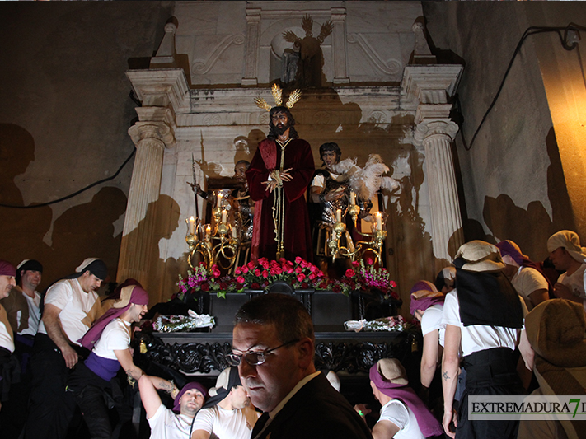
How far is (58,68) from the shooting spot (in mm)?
9429

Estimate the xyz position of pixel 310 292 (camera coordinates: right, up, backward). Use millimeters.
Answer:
(180, -761, -4701)

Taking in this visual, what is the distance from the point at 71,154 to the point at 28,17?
3677 mm

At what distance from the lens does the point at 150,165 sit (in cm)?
746

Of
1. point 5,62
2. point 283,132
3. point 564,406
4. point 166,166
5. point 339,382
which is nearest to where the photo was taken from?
point 564,406

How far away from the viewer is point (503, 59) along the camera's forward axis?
22.1ft

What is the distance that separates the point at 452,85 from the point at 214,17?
16.2ft

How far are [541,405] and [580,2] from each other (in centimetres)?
582

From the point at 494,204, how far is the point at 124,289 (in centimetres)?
547

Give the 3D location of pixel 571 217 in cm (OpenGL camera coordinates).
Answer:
(300, 3, -484)

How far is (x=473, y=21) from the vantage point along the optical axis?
26.3ft

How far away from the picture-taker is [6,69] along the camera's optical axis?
935 cm

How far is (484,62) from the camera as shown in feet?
24.6

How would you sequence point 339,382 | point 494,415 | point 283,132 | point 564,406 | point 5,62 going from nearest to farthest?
point 564,406 → point 494,415 → point 339,382 → point 283,132 → point 5,62

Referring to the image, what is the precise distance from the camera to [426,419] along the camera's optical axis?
3.09 meters

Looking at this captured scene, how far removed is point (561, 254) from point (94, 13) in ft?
33.6

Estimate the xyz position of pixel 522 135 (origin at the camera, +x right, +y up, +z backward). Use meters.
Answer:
(3.09, 1.13, -6.04)

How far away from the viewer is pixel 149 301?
676cm

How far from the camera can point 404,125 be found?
26.4 ft

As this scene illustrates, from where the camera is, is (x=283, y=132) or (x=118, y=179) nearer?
(x=283, y=132)

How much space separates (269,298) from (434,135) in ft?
20.5

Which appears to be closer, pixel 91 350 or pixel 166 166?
pixel 91 350

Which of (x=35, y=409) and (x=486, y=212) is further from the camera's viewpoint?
(x=486, y=212)
